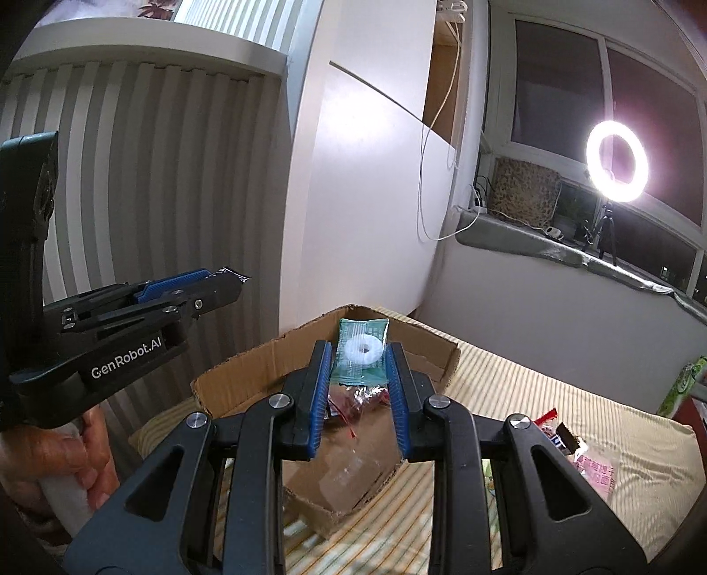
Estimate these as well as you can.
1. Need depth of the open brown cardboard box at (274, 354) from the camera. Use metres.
0.27 m
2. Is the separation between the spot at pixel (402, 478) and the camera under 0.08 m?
no
